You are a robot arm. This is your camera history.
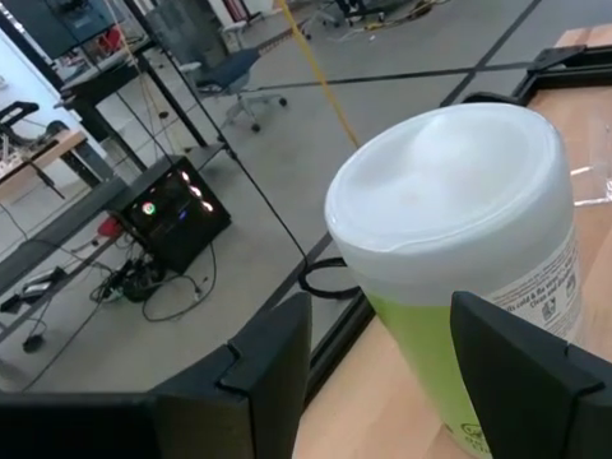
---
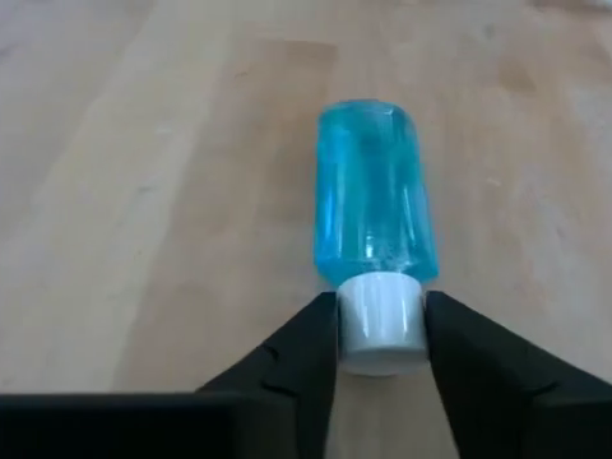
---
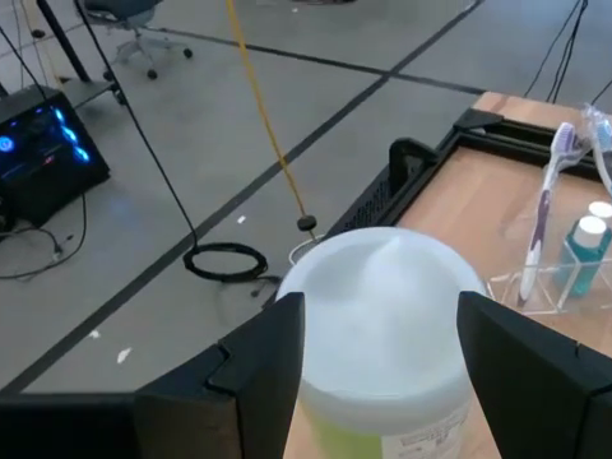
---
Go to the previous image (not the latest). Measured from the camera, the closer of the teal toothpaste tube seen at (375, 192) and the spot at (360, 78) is the teal toothpaste tube seen at (375, 192).
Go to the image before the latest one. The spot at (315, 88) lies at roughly 0.2m from the camera.
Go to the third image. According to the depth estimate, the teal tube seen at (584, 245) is 0.4m from the camera.
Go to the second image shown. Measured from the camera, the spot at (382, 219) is 0.1m away.
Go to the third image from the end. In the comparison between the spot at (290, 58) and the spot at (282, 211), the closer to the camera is the spot at (282, 211).
